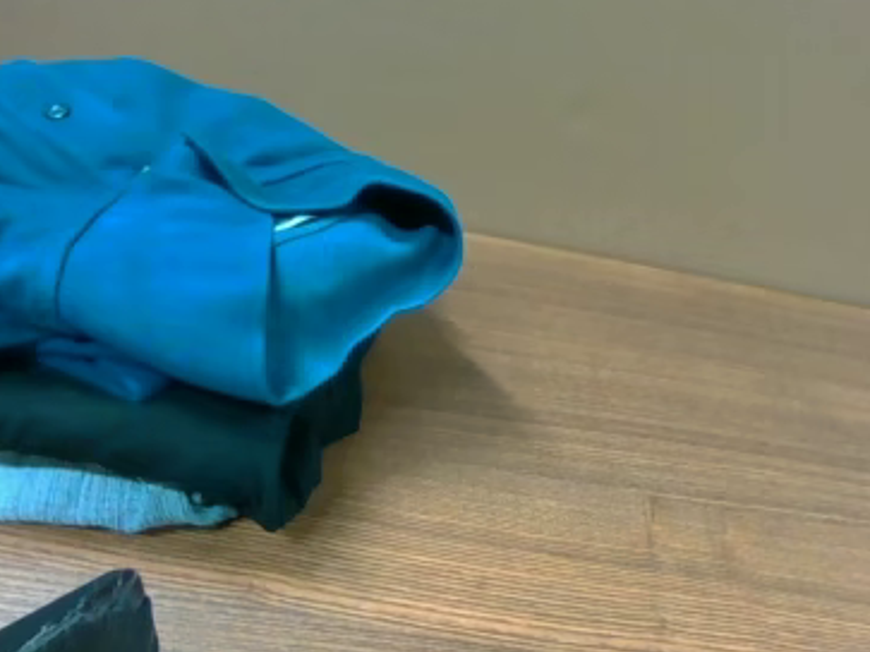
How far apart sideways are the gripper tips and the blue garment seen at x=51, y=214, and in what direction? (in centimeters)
19.3 centimeters left
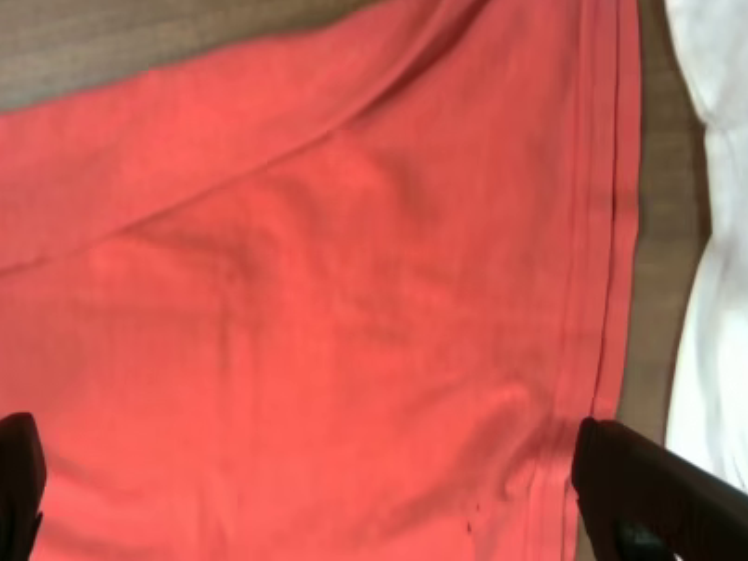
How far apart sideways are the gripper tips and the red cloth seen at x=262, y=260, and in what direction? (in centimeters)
2.8 centimeters left
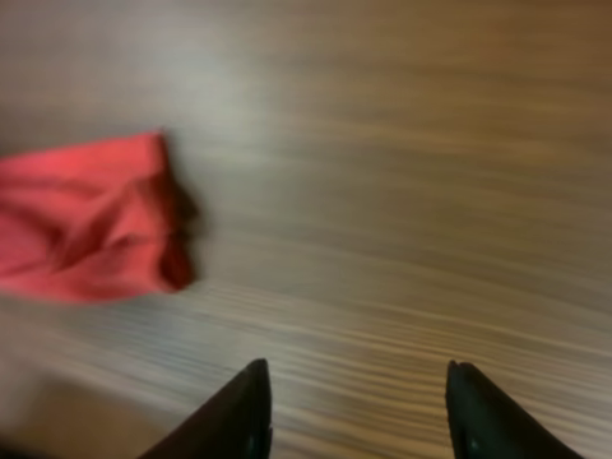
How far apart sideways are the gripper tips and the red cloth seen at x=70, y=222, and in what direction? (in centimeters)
26.4 centimeters left
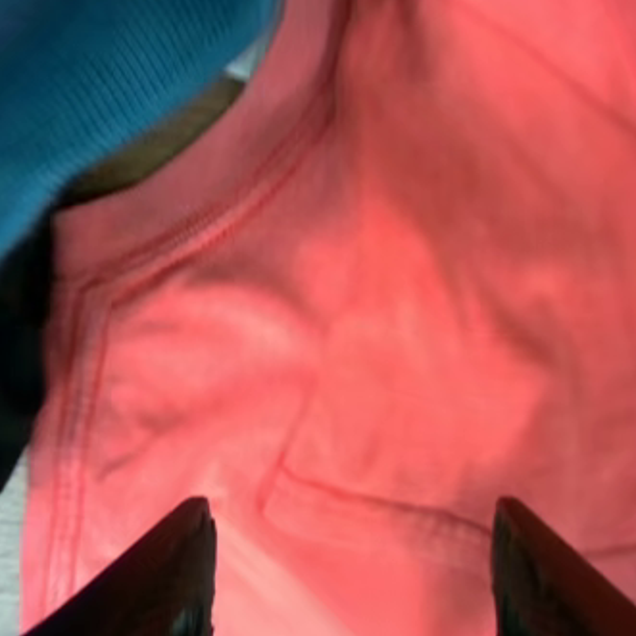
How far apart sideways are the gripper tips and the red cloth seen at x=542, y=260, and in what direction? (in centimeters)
5.4 centimeters right
